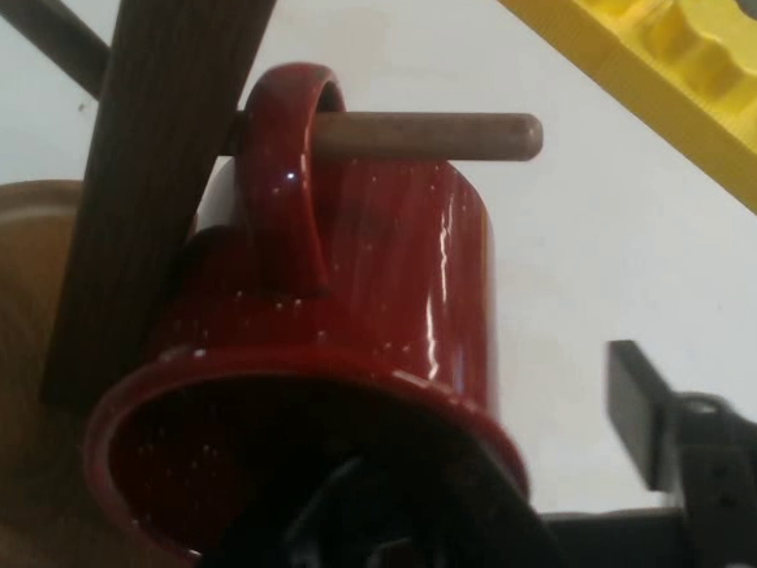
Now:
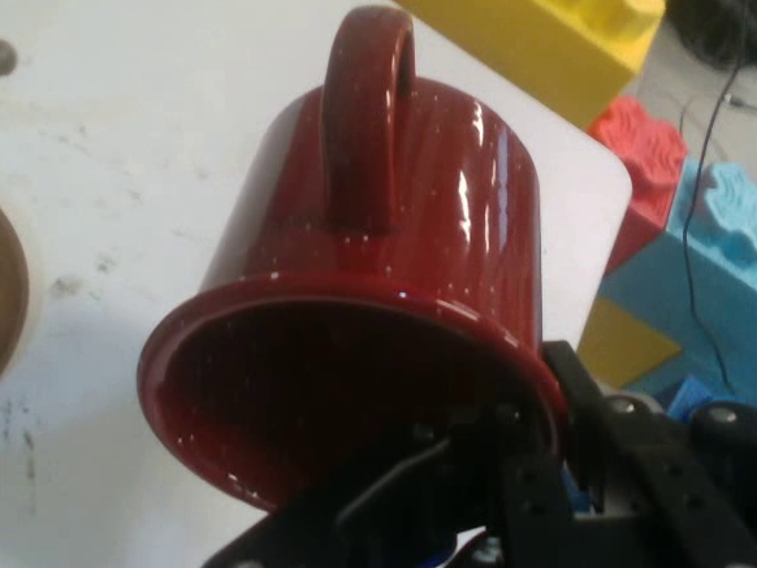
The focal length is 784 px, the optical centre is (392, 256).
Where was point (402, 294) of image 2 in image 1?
moved
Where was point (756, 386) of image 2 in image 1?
out of view
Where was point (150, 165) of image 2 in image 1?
hidden
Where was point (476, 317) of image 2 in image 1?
moved
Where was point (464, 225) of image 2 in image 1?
moved
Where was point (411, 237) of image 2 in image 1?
moved
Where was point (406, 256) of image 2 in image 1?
moved
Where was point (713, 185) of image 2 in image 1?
out of view
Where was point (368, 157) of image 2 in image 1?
moved
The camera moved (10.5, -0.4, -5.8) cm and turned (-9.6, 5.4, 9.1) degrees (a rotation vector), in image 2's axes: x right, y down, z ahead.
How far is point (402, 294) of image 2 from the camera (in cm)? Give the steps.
Same point in image 1: it moved, so can't triangulate
Depth ≈ 13.3 cm
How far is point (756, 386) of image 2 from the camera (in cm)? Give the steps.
Same point in image 1: out of view, so can't triangulate
Depth ≈ 102.8 cm
